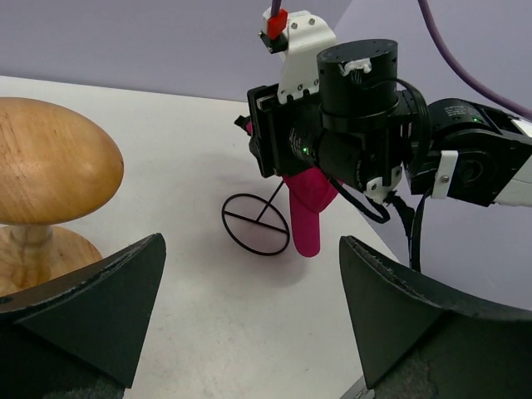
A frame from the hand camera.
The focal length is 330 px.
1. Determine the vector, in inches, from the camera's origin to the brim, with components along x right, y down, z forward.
2.4, 1.0, 19.3
